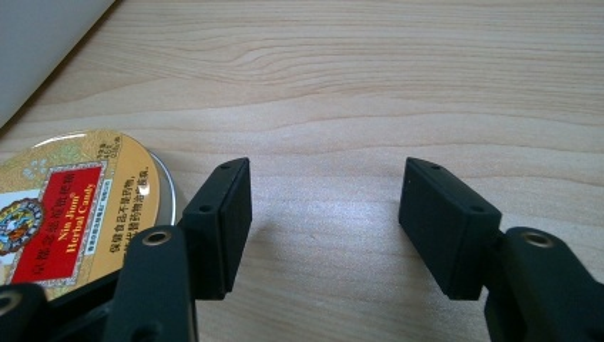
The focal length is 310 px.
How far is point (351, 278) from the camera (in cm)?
10.1
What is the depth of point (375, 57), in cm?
15.2
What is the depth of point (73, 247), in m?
0.091
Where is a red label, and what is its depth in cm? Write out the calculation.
Position in the image: (51, 252)
Opposite edges: (41, 280), (81, 170)
Size in pixels = sqrt((81 - 41)**2 + (280 - 170)**2) = 117 px
Physical size ~ 3.6 cm
Distance from the camera = focal length * physical size / size in pixels = 310 * 3.6 / 117 = 9.5 cm
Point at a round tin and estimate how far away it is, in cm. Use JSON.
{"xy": [87, 185], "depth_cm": 10.2}
